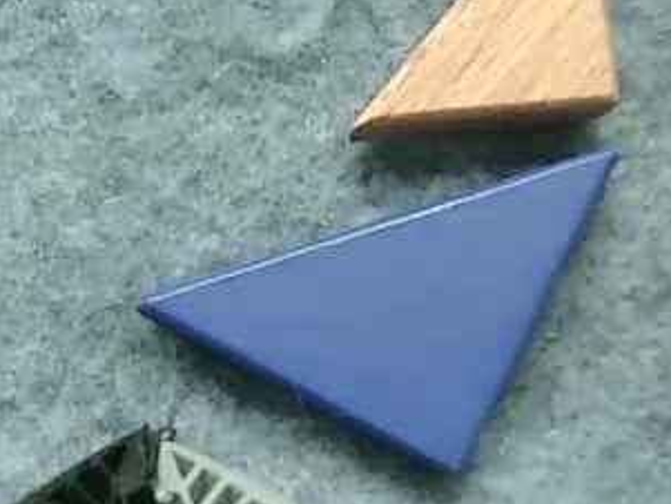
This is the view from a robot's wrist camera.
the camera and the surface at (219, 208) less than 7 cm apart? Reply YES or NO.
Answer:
NO
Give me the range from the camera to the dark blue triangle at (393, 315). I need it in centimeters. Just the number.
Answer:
13.1
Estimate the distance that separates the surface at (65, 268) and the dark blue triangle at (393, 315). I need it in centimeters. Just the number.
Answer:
4.7
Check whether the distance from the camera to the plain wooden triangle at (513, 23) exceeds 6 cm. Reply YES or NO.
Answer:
YES
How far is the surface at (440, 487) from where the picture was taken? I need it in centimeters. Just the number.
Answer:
13.4
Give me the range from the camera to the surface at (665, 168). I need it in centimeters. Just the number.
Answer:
14.2
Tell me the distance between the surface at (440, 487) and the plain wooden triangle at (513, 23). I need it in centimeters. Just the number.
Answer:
6.1
